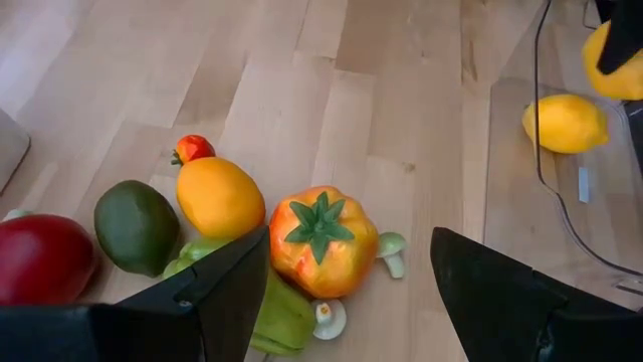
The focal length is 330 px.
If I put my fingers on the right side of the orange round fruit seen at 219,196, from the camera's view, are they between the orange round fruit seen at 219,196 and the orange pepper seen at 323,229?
Yes
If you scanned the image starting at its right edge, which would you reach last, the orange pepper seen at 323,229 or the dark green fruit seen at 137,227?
The dark green fruit
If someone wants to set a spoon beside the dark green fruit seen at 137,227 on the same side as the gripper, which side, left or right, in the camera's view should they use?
Right
